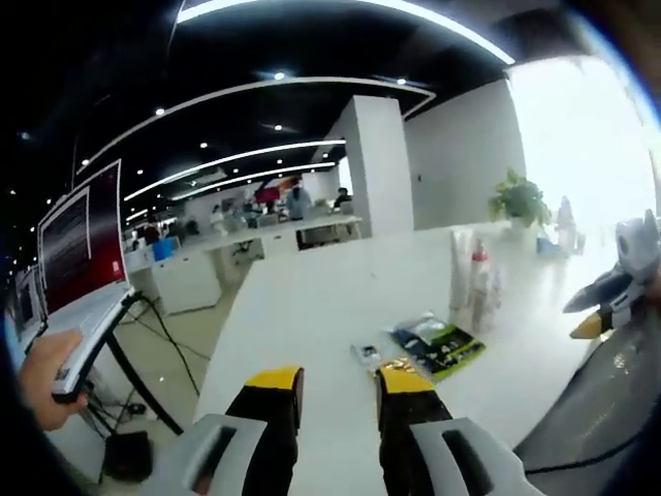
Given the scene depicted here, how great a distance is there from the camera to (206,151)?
3426 millimetres

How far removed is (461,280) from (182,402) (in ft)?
5.44

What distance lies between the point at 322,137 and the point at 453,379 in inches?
200.15

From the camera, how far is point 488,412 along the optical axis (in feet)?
0.59

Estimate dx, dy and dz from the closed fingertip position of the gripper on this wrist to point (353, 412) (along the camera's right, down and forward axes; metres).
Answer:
(0.019, 0.134, 0.111)

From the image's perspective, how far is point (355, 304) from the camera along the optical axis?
1.720 feet

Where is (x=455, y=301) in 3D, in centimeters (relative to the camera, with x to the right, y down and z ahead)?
(21.6, 6.1, 36.6)

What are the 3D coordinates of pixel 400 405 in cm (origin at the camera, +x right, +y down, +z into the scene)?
(2.3, 5.2, 6.9)

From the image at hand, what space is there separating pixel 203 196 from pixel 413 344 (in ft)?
18.99

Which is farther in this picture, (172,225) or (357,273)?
(172,225)

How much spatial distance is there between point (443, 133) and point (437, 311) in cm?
308.0

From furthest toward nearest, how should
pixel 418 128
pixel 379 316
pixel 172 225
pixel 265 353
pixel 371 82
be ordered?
1. pixel 172 225
2. pixel 418 128
3. pixel 371 82
4. pixel 379 316
5. pixel 265 353

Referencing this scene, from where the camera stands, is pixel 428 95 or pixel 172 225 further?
pixel 172 225

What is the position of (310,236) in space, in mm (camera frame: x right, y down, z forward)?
(-467, -501, 3342)

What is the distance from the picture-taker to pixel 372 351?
1.148ft

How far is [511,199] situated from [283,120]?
3.75 meters

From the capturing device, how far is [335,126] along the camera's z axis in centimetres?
364.7

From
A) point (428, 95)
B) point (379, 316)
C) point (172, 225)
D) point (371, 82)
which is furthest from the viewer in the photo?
point (172, 225)

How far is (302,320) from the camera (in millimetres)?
482

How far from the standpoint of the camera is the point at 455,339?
0.33 m

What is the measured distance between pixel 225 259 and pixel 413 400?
11.222ft

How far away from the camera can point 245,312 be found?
550 mm

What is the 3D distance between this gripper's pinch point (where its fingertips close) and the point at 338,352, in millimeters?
254

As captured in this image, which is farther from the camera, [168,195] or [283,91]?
[168,195]

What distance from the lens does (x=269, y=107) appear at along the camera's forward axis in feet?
8.46

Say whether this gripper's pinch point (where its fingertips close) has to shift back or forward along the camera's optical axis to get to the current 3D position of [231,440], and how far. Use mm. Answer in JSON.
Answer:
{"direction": "back", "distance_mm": 81}

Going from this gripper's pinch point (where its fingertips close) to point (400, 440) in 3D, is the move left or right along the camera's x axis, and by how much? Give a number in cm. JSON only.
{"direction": "right", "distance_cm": 2.1}
